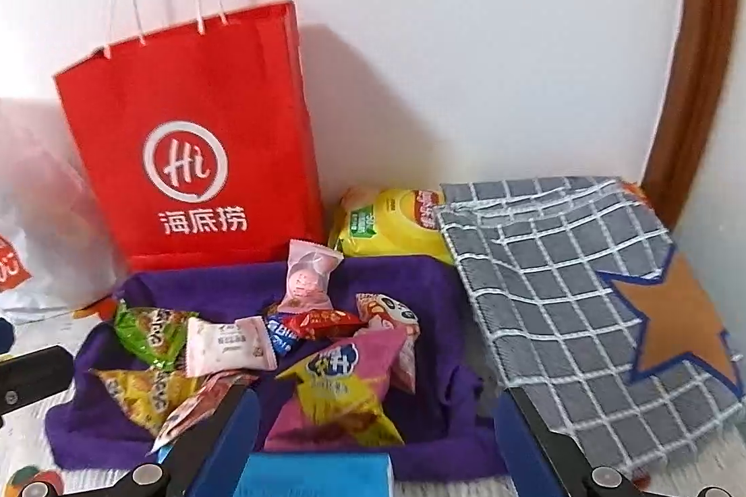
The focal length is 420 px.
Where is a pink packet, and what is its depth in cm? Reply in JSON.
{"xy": [235, 344], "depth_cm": 33.4}
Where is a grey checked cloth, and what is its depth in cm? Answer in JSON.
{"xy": [528, 244], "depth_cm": 41.7}
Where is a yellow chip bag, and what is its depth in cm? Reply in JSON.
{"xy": [396, 220], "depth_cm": 44.1}
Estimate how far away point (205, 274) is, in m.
0.406
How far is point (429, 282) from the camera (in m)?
0.389
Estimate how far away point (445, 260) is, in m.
0.421
